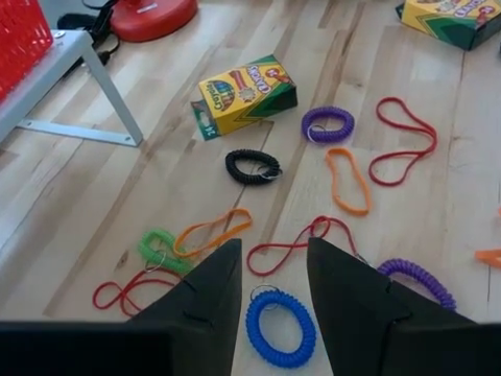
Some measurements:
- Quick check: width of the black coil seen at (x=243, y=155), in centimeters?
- 5.3 cm
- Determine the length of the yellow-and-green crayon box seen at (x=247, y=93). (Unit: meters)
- 0.121 m
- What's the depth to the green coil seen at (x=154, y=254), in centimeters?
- 30.5 cm
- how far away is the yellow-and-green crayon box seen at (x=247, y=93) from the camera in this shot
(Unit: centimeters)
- 37.4 cm
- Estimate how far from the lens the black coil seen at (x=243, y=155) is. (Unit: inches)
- 13.9 in
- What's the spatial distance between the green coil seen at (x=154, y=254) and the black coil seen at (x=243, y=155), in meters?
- 0.133 m
